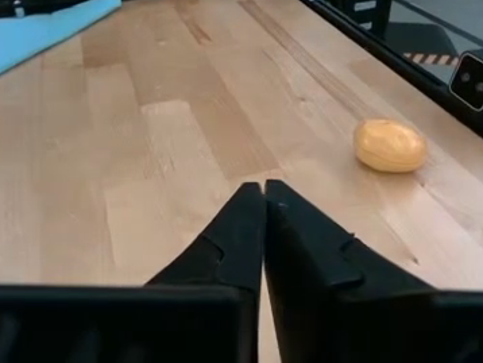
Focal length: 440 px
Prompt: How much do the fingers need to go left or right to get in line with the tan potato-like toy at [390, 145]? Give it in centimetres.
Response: 11.9 cm to the right

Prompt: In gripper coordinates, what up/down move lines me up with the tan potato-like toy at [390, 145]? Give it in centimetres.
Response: 7.4 cm down

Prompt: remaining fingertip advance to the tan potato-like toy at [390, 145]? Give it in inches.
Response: about 8.4 in

